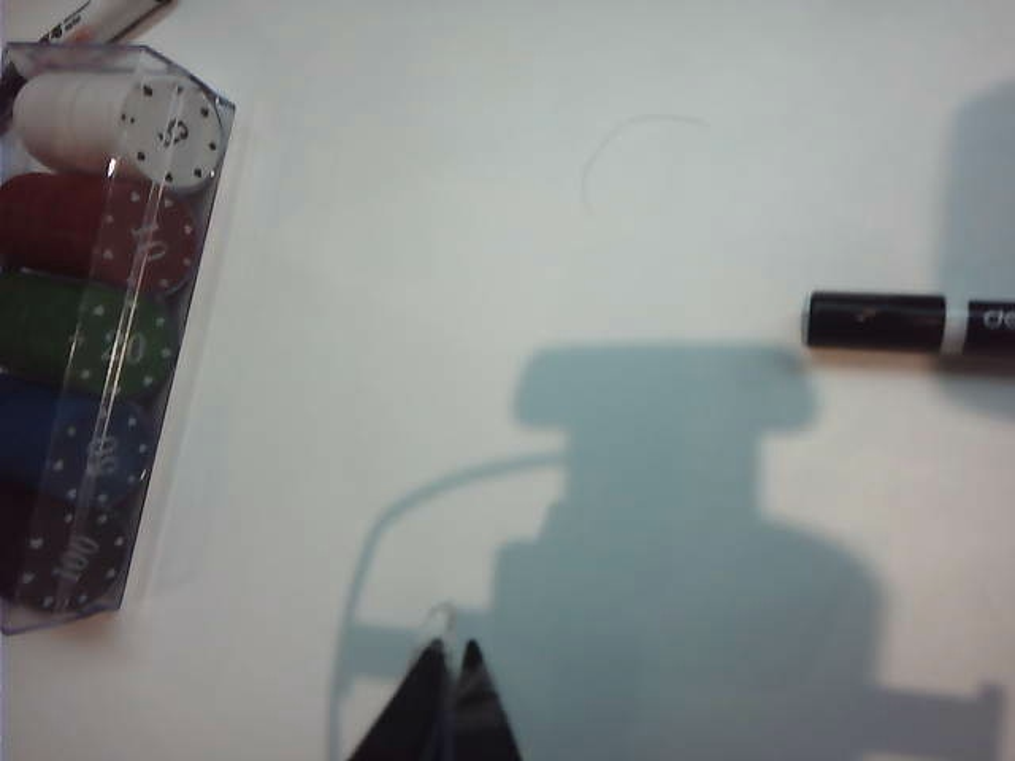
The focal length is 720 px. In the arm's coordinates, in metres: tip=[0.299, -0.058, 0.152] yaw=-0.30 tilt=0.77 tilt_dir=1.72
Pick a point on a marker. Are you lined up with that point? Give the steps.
Marker: at (876, 319)
Spot straight below the gripper: (651, 586)
Offset right in the image ≈ 0.060 m
Offset up in the image ≈ 0.070 m
Image right, in the arm's axes = (cos(yaw), sin(yaw)) = (cos(-0.30), sin(-0.30)) = (0.955, -0.296)
Image up, in the arm's axes = (-sin(yaw), cos(yaw)) = (0.296, 0.955)
Move = offset right × image right + offset up × image up = 0.060 × (0.955, -0.296) + 0.070 × (0.296, 0.955) = (0.078, 0.049) m
Goal = tip + move = (0.299, -0.058) + (0.078, 0.049) = (0.377, -0.009) m
Distance to move = √(0.078² + 0.049²) = 0.092 m
Lined up (within 0.02 m)? 0.092 ≥ 0.02, so no
